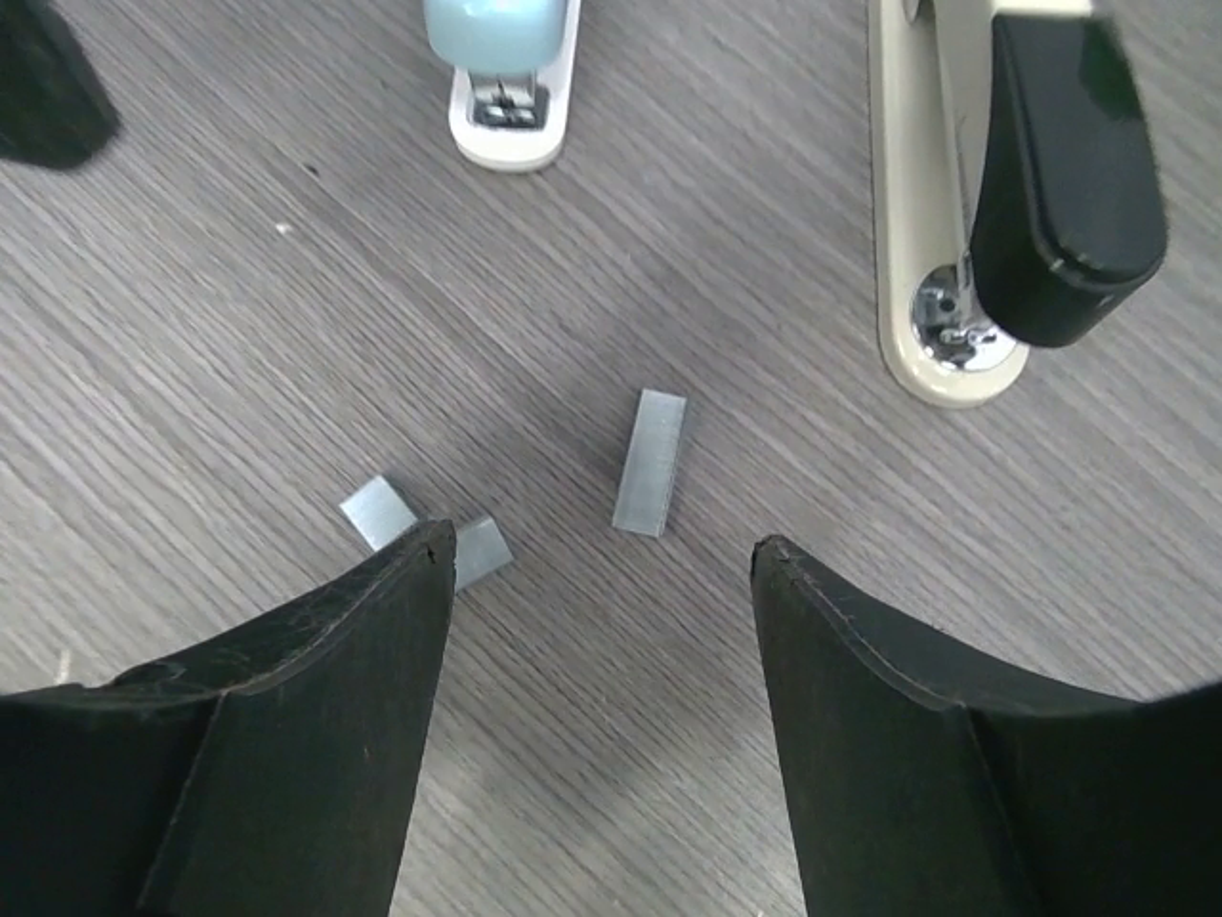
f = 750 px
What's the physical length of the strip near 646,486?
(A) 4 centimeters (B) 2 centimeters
A
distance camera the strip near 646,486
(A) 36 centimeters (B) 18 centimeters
B
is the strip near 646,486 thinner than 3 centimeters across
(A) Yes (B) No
A
